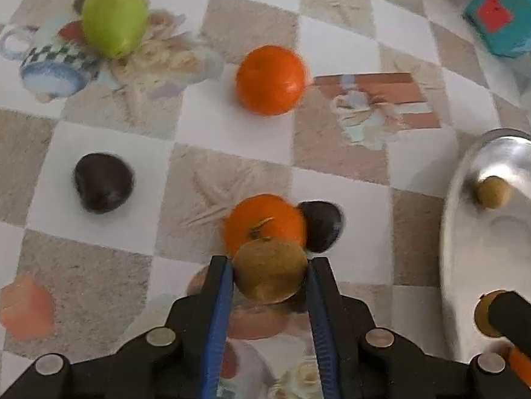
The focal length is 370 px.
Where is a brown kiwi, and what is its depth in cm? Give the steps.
Pixel: (269, 271)
Endpoints: (269, 239), (269, 304)
Apparent size = 304 - 239 = 65 px
True size ≈ 2.3 cm
Distance from the camera = focal length × true size / apparent size = 370 × 2.3 / 65 = 13.1 cm
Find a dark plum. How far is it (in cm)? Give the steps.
Pixel: (323, 224)
Endpoints: (318, 200), (328, 249)
Apparent size = √((328 - 318)² + (249 - 200)²) = 50 px
True size ≈ 2.5 cm
Distance from the camera = focal length × true size / apparent size = 370 × 2.5 / 50 = 18.5 cm
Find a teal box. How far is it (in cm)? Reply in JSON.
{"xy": [513, 9], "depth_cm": 29.4}
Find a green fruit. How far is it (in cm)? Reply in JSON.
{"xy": [114, 18], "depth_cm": 17.8}
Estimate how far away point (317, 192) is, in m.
0.208
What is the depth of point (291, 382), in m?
0.162
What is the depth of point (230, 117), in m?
0.210
